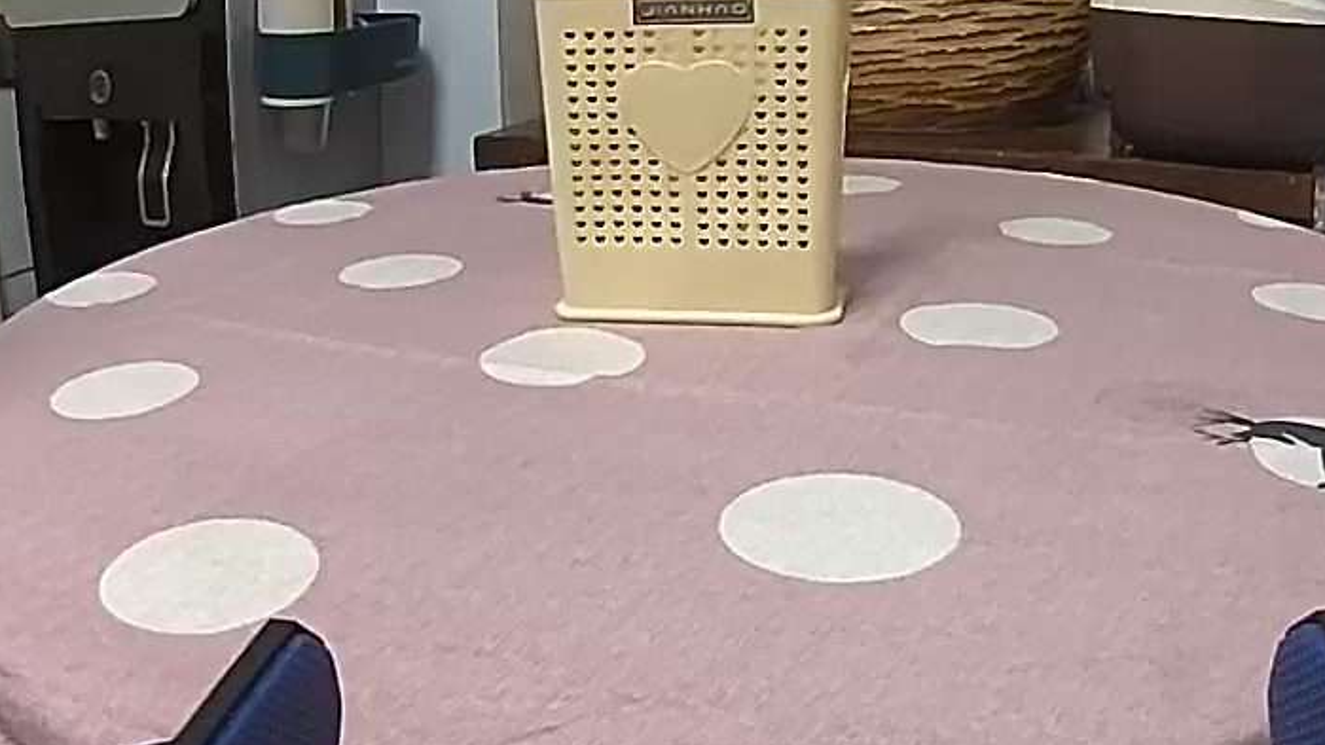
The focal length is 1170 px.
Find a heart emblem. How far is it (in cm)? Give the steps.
Location: (689, 109)
Opposite edges: (643, 145), (725, 63)
Apparent size = √((725 − 643)² + (145 − 63)²) = 116 px
True size ≈ 5.1 cm
Depth = focal length × true size ÷ apparent size = 1170 × 5.1 ÷ 116 = 51.4 cm
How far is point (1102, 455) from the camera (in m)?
0.390
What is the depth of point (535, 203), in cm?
79.9
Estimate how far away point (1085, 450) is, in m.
0.394
